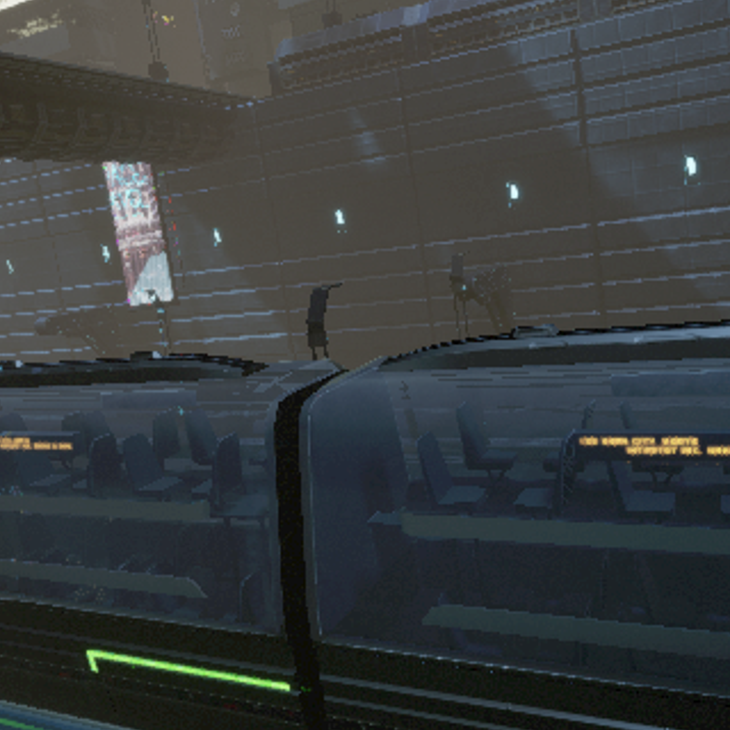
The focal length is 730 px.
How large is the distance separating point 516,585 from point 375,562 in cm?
204

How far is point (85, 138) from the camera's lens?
22.0 metres

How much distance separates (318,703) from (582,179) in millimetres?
18422

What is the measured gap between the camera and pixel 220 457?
915cm

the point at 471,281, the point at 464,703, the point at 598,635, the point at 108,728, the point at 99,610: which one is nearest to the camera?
the point at 598,635

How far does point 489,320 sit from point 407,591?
51.3ft

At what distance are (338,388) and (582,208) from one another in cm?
1665

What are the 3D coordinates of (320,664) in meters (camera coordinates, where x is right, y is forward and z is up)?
(-0.46, 8.38, -3.33)

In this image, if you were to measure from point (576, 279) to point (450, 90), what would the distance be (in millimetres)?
7508

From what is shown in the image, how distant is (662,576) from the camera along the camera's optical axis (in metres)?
8.92

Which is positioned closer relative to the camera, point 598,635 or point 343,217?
point 598,635

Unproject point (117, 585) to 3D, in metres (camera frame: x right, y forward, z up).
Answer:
(-3.18, 9.93, -2.85)

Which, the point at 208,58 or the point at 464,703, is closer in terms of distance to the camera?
the point at 464,703

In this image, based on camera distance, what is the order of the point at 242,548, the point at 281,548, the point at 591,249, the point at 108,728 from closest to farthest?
the point at 281,548, the point at 108,728, the point at 242,548, the point at 591,249

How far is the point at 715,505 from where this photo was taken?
7.60 metres

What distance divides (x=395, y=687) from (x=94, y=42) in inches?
1947

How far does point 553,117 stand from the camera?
22.3m

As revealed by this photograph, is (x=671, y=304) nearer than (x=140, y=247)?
Yes

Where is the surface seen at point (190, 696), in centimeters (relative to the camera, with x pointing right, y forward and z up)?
(-212, 946, -410)

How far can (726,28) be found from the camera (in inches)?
770

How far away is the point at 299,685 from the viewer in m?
8.61

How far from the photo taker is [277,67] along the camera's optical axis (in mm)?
26893

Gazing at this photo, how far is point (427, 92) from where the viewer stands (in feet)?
78.9
